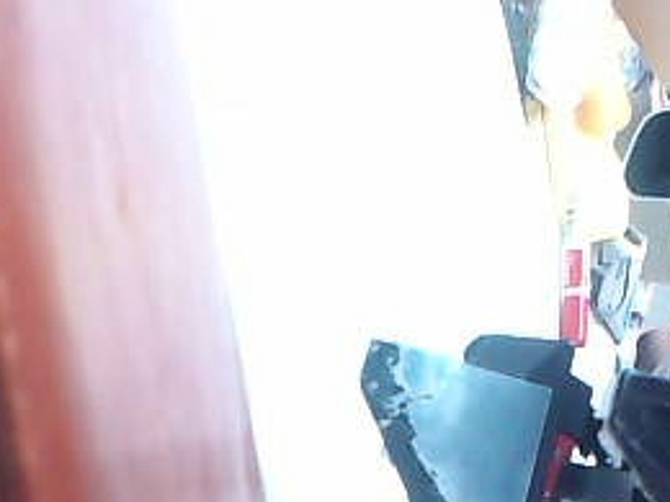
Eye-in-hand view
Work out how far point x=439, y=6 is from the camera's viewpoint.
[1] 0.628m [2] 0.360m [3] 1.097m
[1] 0.628m
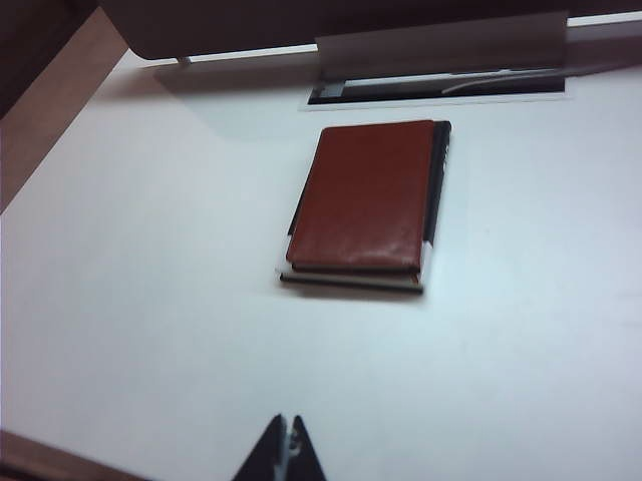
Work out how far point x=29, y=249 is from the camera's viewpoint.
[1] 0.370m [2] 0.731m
[2] 0.731m
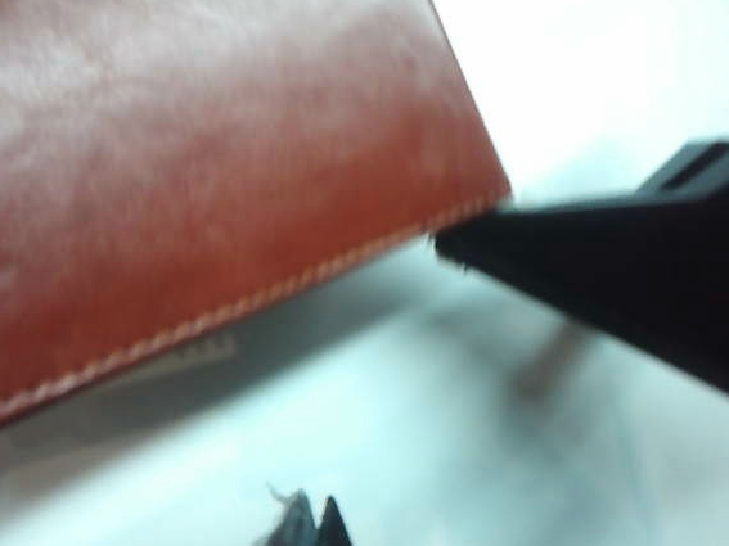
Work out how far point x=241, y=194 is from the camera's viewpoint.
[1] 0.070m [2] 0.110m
[2] 0.110m
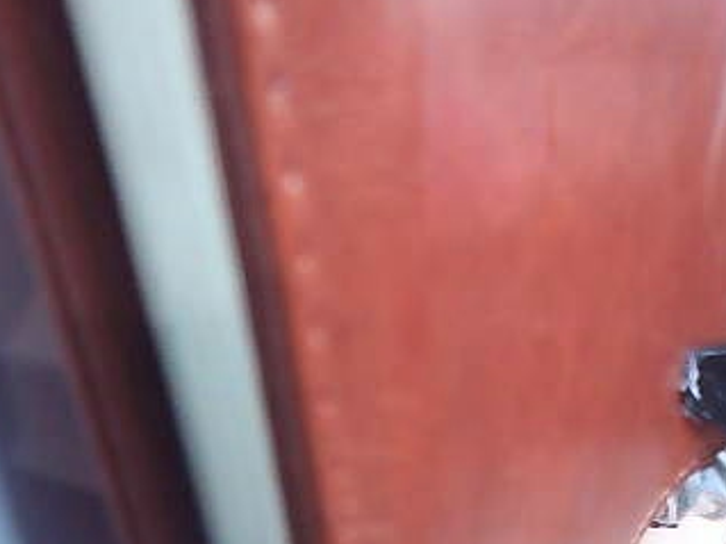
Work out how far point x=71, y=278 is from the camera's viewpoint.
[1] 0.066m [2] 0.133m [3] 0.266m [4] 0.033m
[1] 0.066m
